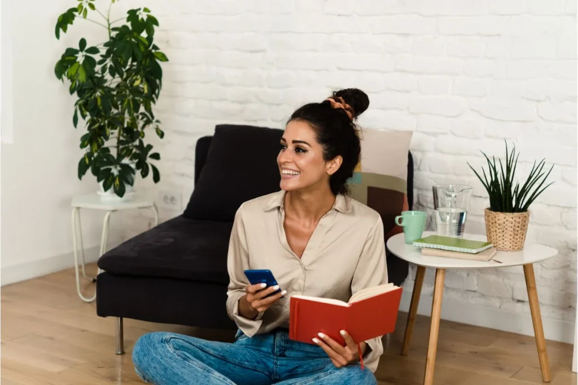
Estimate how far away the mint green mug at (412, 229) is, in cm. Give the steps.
Opposite edges: (410, 210), (410, 244)
Actual span ≈ 11.9 cm
Apparent span = 244 − 210 = 34 px
Focal length ≈ 710 px
Depth = focal length × actual span ÷ apparent span = 710 × 11.9 ÷ 34 = 248.5 cm
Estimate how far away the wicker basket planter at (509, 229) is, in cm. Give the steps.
Opposite edges: (484, 217), (529, 217)
Actual span ≈ 15.7 cm
Apparent span = 529 − 484 = 45 px
Depth = focal length × actual span ÷ apparent span = 710 × 15.7 ÷ 45 = 247.7 cm
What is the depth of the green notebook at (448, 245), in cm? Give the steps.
Opposite edges: (416, 239), (491, 247)
Actual span ≈ 24.9 cm
Apparent span = √((491 − 416)² + (247 − 239)²) = 75 px
Depth = focal length × actual span ÷ apparent span = 710 × 24.9 ÷ 75 = 235.7 cm
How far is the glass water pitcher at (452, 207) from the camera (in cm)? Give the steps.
Opposite edges: (452, 184), (452, 236)
Actual span ≈ 18.5 cm
Apparent span = 236 − 184 = 52 px
Depth = focal length × actual span ÷ apparent span = 710 × 18.5 ÷ 52 = 252.6 cm
